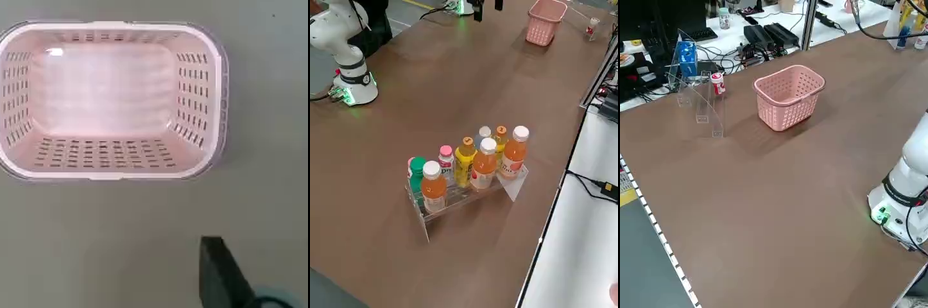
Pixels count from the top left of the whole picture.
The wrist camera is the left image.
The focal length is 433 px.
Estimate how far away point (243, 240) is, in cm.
74.2
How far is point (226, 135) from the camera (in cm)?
72.0
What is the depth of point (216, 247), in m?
0.13
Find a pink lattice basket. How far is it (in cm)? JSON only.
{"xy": [107, 159], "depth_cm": 60.9}
